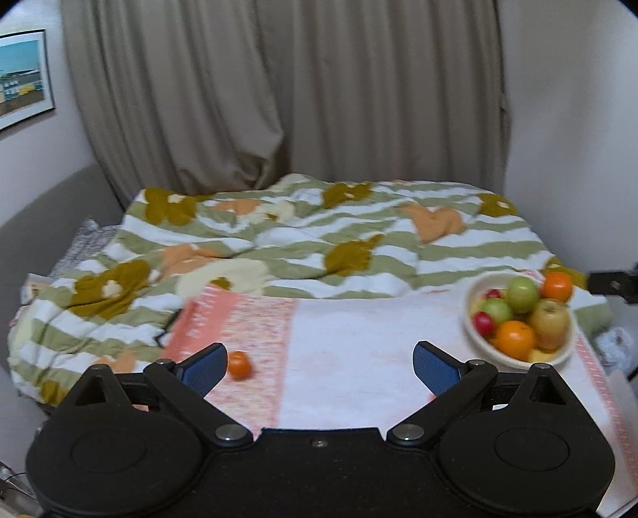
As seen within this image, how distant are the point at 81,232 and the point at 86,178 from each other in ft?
1.047

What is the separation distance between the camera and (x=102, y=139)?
1223 mm

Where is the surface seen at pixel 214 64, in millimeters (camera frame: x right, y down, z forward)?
(-459, -865, 1070)

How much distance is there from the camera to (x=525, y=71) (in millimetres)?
863

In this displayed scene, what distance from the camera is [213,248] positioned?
976 millimetres

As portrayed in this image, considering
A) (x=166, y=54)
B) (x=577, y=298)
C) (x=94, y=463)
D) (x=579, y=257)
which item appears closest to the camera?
(x=94, y=463)

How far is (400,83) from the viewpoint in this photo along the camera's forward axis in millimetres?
1189

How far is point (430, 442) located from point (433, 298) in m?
0.442

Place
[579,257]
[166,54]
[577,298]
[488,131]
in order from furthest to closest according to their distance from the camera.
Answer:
1. [488,131]
2. [166,54]
3. [579,257]
4. [577,298]

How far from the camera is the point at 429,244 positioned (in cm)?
92.1

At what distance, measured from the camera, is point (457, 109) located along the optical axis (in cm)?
124.5

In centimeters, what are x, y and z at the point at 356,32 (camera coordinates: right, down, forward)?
(16.4, -102.6, 107.0)

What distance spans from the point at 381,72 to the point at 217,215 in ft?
3.145

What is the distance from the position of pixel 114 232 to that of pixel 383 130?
1.355 m

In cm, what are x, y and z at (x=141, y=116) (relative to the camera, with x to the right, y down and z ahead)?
(-89.1, -73.7, 120.7)

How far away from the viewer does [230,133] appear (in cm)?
125.8

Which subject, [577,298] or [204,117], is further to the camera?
[204,117]

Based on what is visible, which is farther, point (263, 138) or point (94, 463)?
point (263, 138)

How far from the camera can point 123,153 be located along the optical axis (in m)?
1.313

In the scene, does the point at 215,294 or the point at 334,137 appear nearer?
the point at 215,294

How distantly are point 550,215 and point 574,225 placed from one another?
0.528ft

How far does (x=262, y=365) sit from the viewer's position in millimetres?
395

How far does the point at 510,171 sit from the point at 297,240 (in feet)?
3.561
